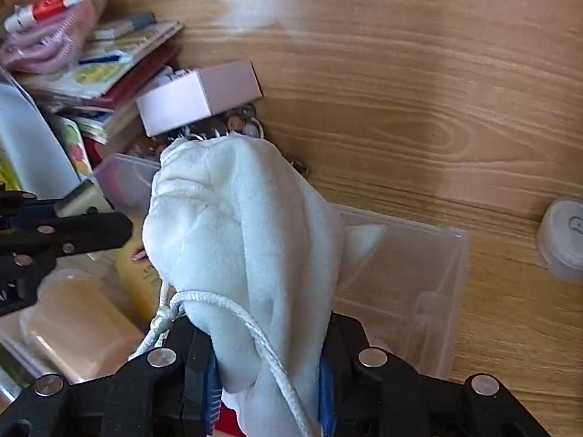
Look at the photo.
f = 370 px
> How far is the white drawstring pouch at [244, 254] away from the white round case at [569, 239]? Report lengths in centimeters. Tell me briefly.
Just about 26.6 cm.
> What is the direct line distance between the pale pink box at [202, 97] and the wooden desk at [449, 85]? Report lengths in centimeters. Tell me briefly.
Straight line: 17.6 cm.
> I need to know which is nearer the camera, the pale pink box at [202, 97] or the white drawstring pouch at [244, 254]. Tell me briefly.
It looks like the white drawstring pouch is nearer.
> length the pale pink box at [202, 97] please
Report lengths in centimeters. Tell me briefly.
It measures roughly 10.0 cm.
